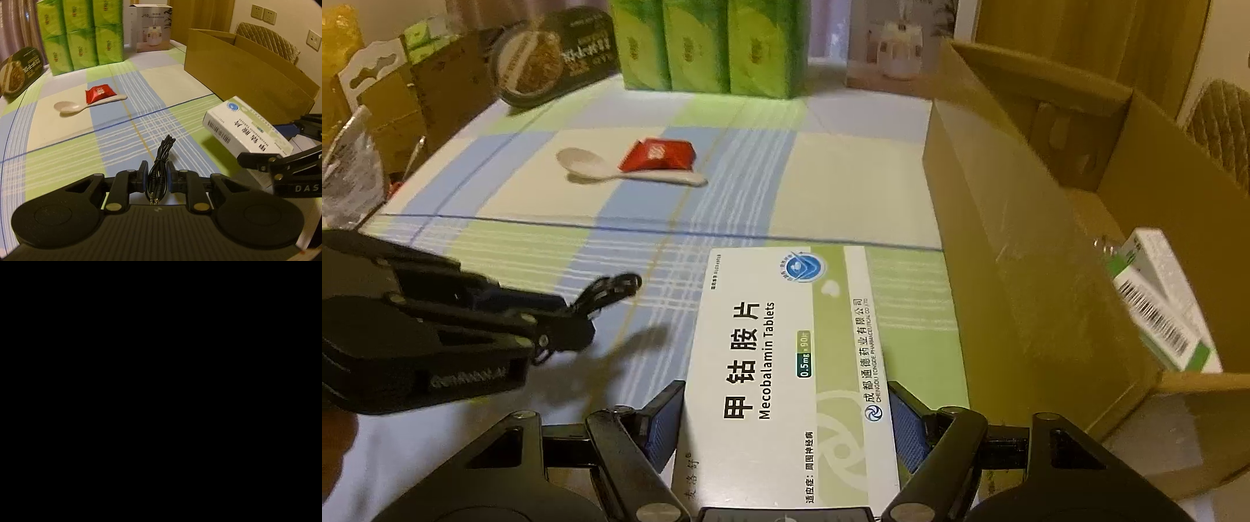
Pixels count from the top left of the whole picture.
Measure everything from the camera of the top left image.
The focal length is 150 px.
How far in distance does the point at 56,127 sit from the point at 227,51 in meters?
0.36

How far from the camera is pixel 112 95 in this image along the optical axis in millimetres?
297

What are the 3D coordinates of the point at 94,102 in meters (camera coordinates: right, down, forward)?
(-0.129, -0.051, 0.280)

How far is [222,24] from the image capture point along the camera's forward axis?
719 mm

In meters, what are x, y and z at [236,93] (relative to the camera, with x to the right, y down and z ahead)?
(0.160, -0.071, 0.275)

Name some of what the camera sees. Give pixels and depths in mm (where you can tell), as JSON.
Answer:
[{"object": "green tissue packs", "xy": [80, 34], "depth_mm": 321}, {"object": "coiled black audio cable", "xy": [161, 160]}, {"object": "red snack packet", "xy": [99, 95], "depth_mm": 283}, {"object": "white spoon", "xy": [80, 105], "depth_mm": 280}]

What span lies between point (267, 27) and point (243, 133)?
86.5 centimetres

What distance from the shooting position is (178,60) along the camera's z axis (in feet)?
1.53

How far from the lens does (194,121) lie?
0.27 meters

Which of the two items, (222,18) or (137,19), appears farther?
(222,18)

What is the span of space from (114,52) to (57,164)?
359 millimetres

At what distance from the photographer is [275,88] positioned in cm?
18.6

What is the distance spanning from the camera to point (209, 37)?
0.906 ft

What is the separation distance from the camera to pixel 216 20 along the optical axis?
0.68m

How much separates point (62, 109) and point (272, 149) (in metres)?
0.35

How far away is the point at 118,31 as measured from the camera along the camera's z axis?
0.36 meters

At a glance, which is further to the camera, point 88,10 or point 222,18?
point 222,18

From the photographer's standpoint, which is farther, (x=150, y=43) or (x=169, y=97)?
(x=150, y=43)
